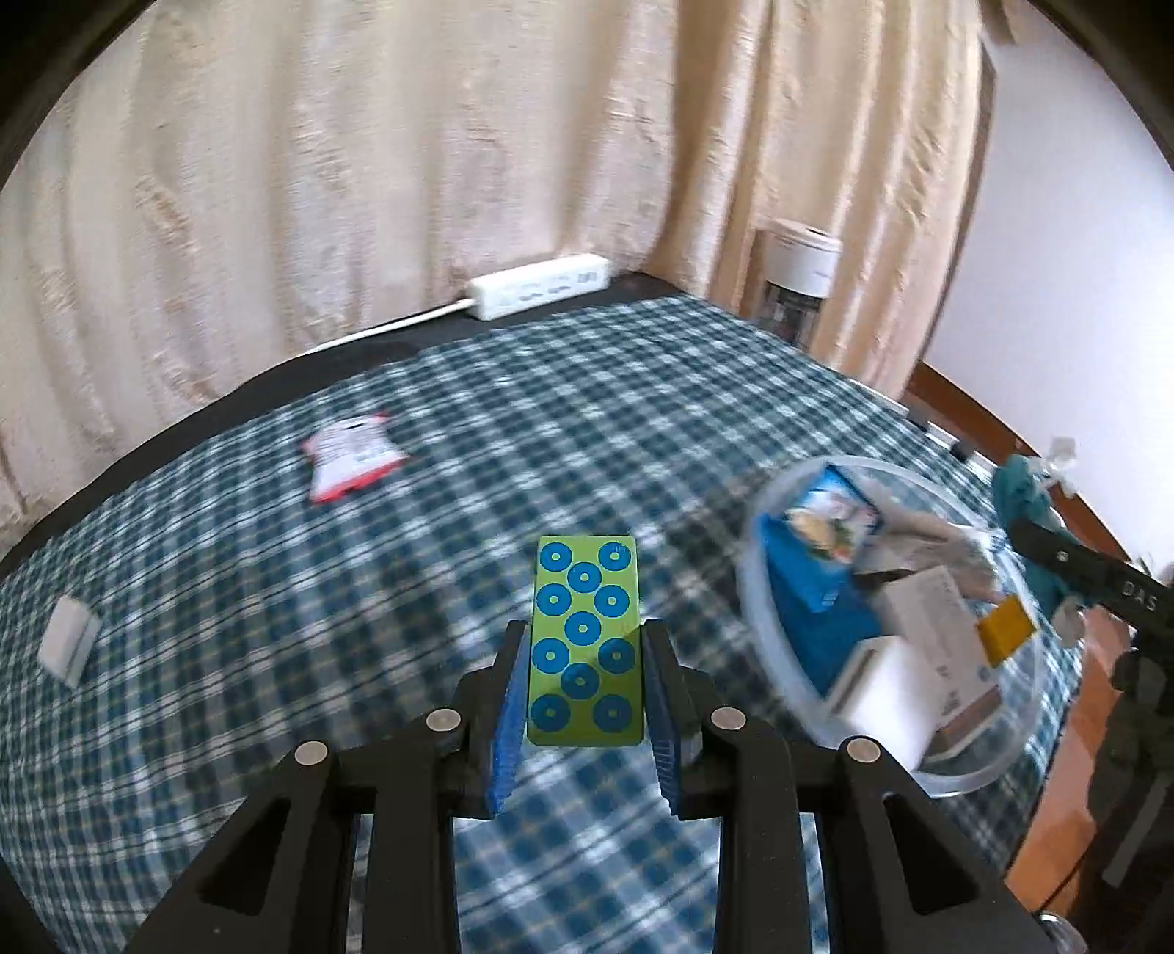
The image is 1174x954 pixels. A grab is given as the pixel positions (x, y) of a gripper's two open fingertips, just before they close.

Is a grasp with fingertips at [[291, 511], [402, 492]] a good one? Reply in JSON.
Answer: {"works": false, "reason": "slips"}

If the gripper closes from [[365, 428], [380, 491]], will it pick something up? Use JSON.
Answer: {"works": true}

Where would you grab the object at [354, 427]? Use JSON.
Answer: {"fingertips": [[305, 484], [404, 443]]}

